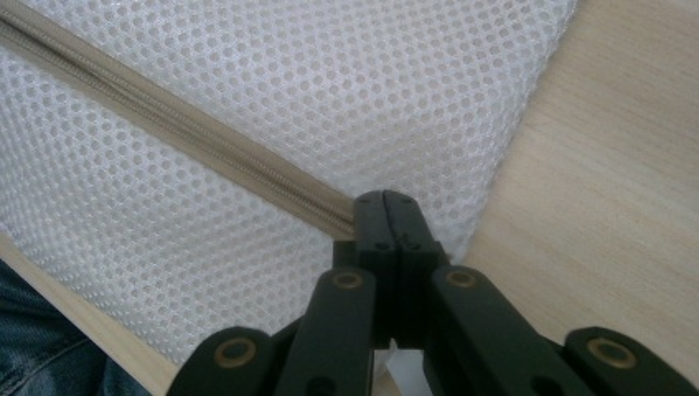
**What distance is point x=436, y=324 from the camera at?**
67 millimeters

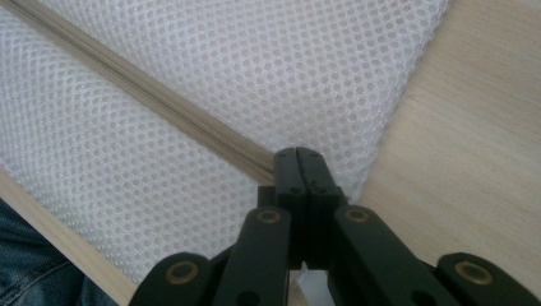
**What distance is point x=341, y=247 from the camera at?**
62 millimeters

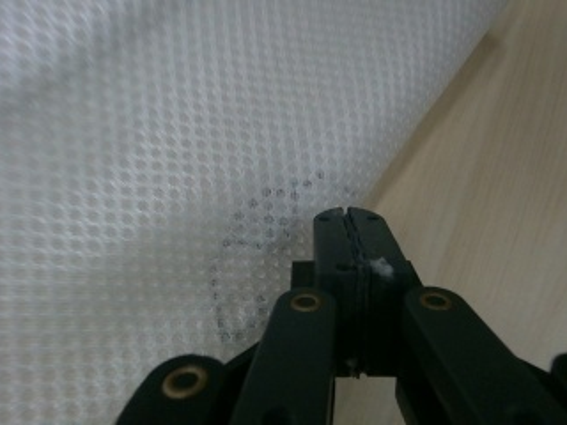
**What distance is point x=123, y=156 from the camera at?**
95 millimeters

